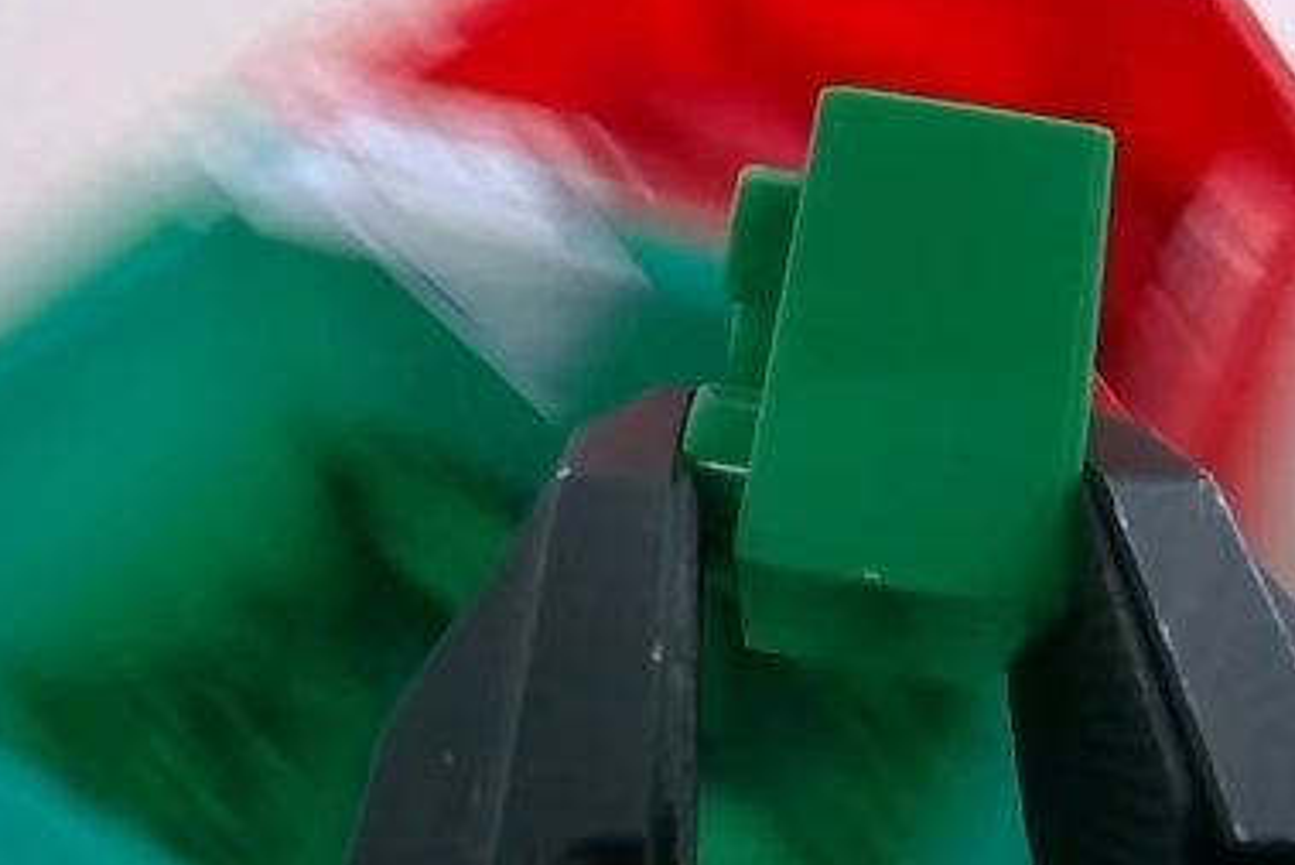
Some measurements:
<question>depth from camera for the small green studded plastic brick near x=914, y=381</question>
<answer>Around 8.2 cm.</answer>
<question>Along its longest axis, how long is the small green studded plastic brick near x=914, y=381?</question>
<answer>around 3.8 cm</answer>
